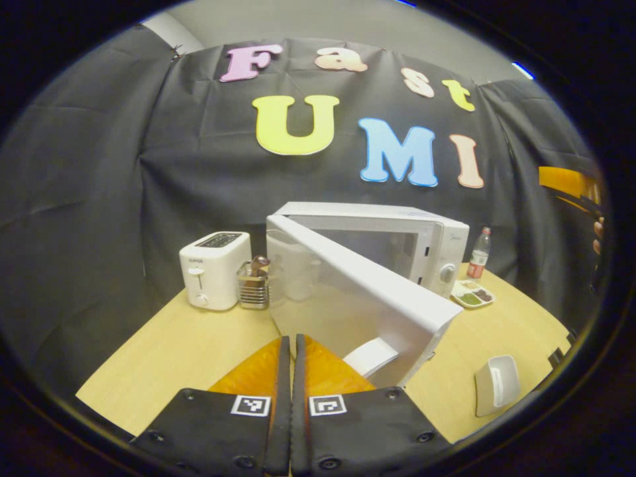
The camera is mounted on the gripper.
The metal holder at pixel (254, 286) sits 52 cm from the camera.
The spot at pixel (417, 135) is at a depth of 82 cm.
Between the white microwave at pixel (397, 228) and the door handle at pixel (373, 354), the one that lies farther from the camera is the white microwave.
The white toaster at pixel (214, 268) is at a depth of 45 cm.
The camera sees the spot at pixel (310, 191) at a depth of 83 cm.
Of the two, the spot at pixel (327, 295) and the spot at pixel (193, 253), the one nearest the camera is the spot at pixel (327, 295).
